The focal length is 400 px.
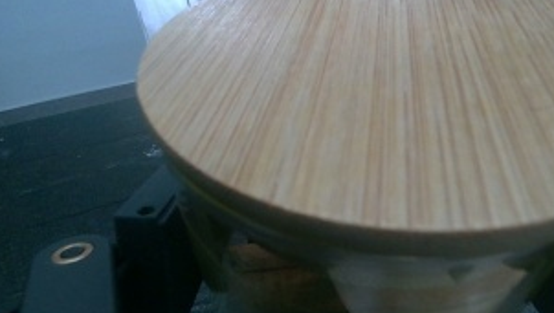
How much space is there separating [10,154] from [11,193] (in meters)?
0.029

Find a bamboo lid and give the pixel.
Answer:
[406, 97]

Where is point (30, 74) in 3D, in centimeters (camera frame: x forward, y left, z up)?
(139.8, 82.1, 27.8)

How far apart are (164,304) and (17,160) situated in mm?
163

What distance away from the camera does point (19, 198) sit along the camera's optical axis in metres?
0.181

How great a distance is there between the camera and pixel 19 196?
18.1 cm

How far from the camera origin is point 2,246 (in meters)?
0.163

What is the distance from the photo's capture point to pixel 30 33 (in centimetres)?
134.5

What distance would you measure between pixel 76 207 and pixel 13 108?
1.500m

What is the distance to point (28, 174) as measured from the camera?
0.191 meters

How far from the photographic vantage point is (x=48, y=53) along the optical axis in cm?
139.3

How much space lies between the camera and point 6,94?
54.96 inches

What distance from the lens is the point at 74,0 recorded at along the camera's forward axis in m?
1.351

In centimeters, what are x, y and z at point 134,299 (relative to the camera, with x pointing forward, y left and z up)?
(7.5, 2.5, -2.6)
